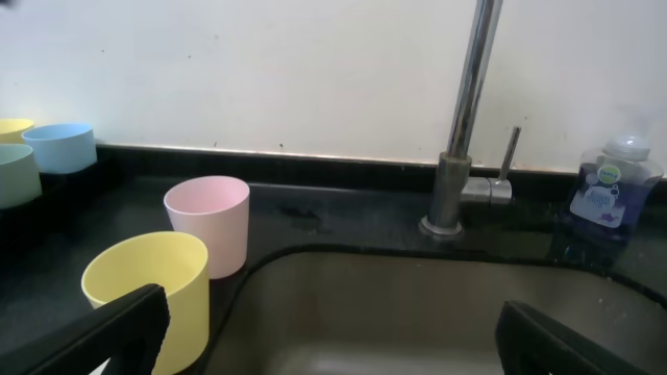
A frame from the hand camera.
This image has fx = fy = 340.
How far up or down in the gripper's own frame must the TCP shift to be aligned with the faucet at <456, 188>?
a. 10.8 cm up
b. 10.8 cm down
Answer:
b. 10.8 cm down
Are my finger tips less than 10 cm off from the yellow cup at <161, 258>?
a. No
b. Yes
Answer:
a. No
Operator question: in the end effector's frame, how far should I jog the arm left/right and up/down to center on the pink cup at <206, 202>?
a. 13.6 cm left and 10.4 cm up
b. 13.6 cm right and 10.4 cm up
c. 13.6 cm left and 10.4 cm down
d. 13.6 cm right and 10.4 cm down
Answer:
c. 13.6 cm left and 10.4 cm down
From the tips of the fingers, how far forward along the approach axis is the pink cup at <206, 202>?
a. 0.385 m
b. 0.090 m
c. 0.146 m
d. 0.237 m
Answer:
d. 0.237 m
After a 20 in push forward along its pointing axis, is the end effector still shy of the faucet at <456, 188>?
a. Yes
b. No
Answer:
b. No
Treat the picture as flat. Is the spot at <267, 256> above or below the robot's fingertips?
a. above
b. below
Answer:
a. above
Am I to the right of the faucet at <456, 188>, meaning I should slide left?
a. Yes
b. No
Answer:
b. No
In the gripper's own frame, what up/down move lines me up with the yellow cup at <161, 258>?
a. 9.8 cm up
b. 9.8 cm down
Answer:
b. 9.8 cm down
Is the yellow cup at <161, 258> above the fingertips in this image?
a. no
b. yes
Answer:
b. yes
